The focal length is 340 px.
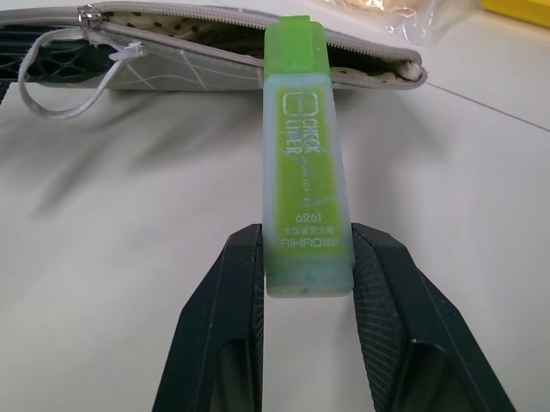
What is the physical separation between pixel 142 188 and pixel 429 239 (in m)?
0.150

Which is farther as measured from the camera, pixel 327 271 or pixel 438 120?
pixel 438 120

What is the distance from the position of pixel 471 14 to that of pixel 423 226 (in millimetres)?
264

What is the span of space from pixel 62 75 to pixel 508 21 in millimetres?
361

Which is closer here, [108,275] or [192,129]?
[108,275]

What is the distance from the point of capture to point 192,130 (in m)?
0.210

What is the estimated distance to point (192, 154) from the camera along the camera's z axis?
0.198m

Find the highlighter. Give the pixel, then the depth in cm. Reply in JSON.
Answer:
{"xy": [302, 155], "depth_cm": 9.6}

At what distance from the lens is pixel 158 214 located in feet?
0.565

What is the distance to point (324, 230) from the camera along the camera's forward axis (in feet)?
0.284

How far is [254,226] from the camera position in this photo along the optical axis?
9.0 cm

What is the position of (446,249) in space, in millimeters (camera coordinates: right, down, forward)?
(83, 21, 160)

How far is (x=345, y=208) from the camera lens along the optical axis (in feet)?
0.297

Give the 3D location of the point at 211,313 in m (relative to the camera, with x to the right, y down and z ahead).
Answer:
(-0.011, 0.020, 0.063)

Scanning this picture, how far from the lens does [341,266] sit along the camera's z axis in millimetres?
83

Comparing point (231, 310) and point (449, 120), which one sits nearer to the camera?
point (231, 310)

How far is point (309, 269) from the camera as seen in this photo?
83 millimetres
